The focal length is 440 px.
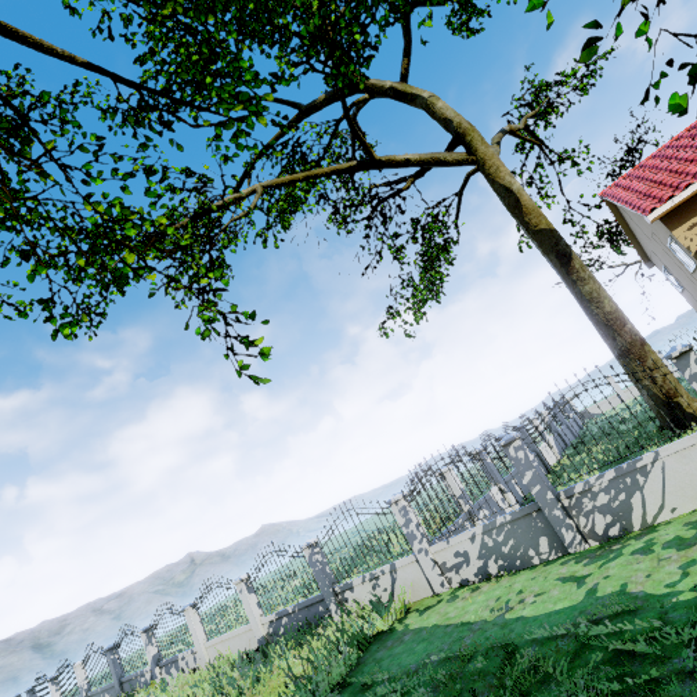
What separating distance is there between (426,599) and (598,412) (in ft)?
95.8

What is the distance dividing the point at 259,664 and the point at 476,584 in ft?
18.5

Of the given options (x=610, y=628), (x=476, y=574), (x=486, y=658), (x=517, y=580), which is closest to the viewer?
(x=610, y=628)

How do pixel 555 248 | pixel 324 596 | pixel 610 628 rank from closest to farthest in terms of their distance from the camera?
pixel 610 628
pixel 324 596
pixel 555 248

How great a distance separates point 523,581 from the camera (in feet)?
26.3

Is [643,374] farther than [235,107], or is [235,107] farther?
[643,374]

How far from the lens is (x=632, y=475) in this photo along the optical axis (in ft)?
26.8

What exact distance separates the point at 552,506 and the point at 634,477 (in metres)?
1.50

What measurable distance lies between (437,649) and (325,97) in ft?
75.1

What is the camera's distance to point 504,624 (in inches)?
262

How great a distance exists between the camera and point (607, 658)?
459cm

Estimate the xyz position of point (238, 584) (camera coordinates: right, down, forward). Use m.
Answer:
(-3.47, 7.39, 13.43)

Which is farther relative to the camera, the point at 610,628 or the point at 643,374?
the point at 643,374

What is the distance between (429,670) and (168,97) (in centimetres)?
1068

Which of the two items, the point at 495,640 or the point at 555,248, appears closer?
the point at 495,640

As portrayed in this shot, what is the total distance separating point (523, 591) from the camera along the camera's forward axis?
757 centimetres

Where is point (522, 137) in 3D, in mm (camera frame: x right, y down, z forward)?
(8538, -10440, 22860)

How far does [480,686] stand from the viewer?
17.2 ft

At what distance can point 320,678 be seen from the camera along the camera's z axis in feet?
24.2

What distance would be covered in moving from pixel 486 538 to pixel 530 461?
2.03 meters

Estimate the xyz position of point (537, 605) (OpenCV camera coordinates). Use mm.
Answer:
(2834, 3896, 6735)

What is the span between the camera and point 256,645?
1317cm

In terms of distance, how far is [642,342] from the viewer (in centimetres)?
1519
